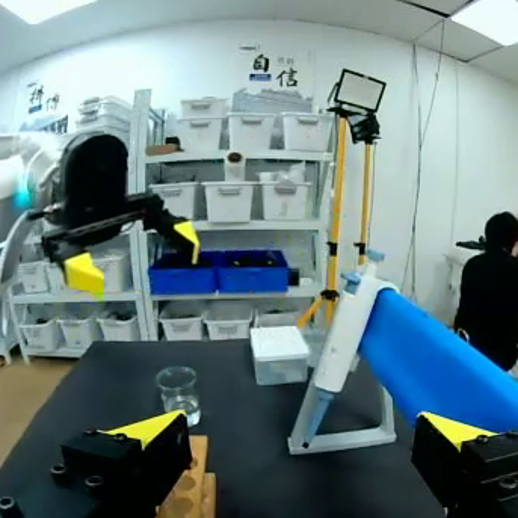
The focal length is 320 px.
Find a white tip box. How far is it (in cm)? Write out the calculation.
Position in the image: (278, 355)
Endpoints: (253, 357), (310, 352)
Span in pixels = √((310 − 253)² + (357 − 352)²) = 57 px
Physical span ≈ 10.8 cm
Distance = focal length × physical span ÷ span in pixels = 320 × 10.8 ÷ 57 = 60.6 cm
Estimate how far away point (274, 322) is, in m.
2.21
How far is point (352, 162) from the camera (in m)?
2.22
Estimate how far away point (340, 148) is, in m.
1.63
